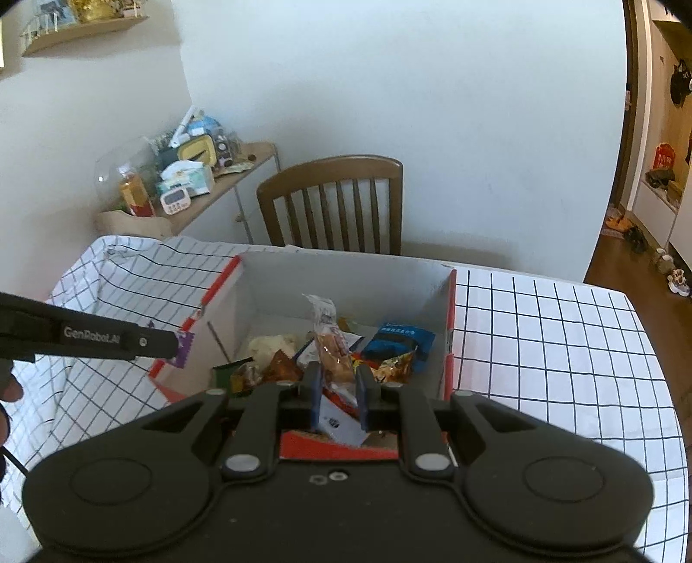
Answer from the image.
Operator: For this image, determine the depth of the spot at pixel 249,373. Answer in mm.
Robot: 329 millimeters
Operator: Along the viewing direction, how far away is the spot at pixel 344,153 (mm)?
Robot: 1080 millimeters
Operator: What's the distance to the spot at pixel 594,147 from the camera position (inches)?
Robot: 29.5 inches
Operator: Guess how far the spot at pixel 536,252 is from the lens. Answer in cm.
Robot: 109.7 centimeters
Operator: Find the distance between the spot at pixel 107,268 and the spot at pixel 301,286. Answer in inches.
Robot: 20.7 inches
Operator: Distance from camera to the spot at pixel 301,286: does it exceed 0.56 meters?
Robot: no
